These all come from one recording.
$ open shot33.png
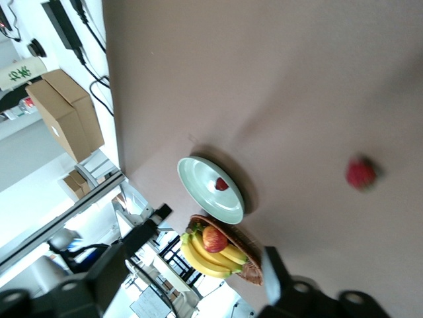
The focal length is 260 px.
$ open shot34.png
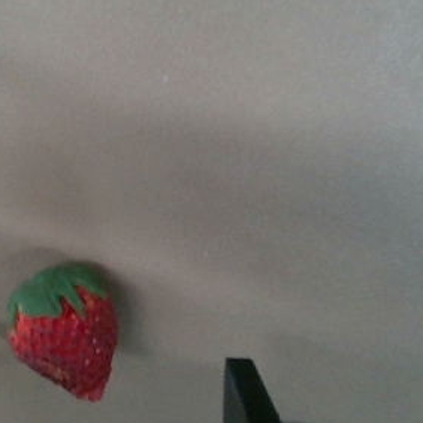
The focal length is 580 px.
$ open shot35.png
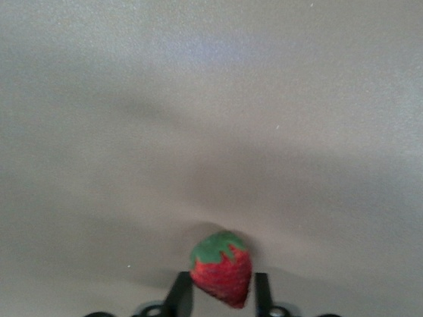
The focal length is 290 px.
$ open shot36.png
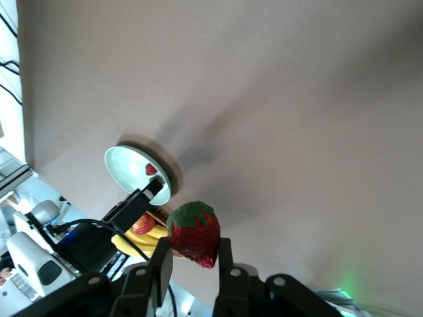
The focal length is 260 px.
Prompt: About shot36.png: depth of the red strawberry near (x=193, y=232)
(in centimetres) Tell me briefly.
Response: The red strawberry near (x=193, y=232) lies at roughly 14.0 centimeters from the camera.

